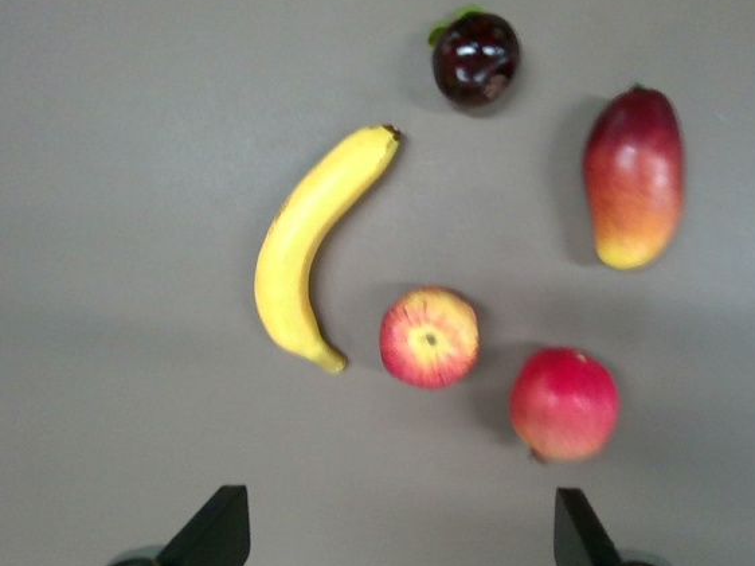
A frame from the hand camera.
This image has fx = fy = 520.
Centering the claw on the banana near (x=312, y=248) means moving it 3 inches left and 4 inches up.
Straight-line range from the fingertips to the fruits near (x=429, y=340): 8 inches.
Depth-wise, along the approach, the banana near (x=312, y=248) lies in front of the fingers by 9 inches.
